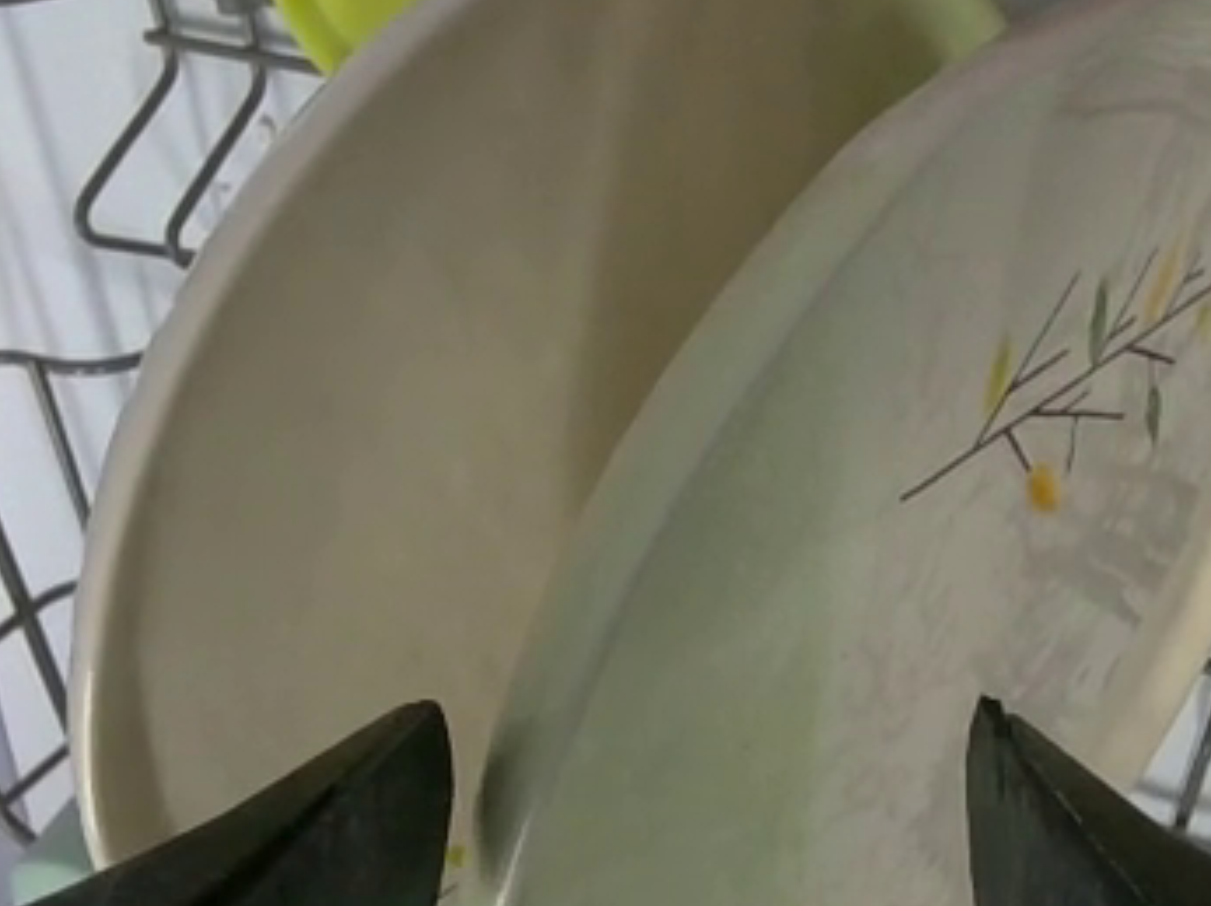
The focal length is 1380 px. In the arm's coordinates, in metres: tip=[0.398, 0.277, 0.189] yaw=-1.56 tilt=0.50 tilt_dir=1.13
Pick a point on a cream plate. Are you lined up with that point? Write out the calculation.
Cream plate: at (960, 456)
Where the gripper would land: (805, 612)
Error right in the picture ≈ 0.008 m
Error up in the picture ≈ 0.006 m
Picture right, in the arm's axes = (cos(yaw), sin(yaw)) = (cos(-1.56), sin(-1.56)) = (0.011, -1.000)
Picture up, in the arm's axes = (-sin(yaw), cos(yaw)) = (1.000, 0.011)
Move = error right × picture right + error up × picture up = 0.008 × (0.011, -1.000) + 0.006 × (1.000, 0.011) = (0.006, -0.008) m
Target = tip + move = (0.398, 0.277) + (0.006, -0.008) = (0.404, 0.269) m
Length of the move = √(0.006² + (-0.008)²) = 0.010 m
Lined up (within 0.02 m)? 0.010 < 0.02, so yes
